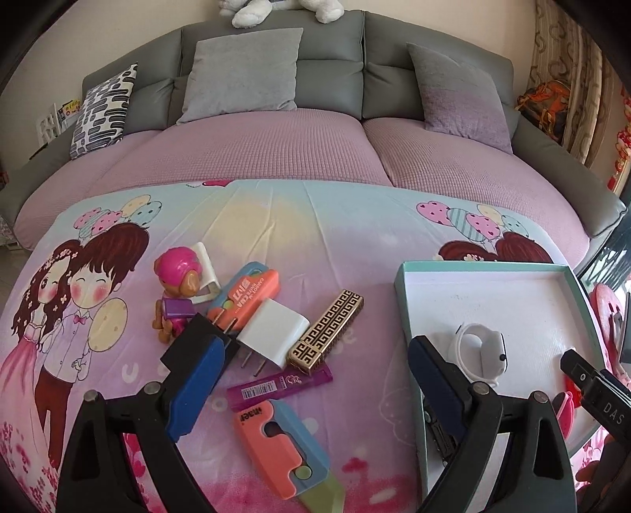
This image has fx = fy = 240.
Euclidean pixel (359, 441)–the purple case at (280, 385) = 72 mm
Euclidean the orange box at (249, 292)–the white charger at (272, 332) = 44 mm
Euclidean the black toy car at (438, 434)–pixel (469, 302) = 137 mm
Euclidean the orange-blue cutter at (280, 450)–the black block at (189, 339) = 100 mm
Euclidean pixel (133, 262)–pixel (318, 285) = 221 mm
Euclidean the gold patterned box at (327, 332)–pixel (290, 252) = 103 mm
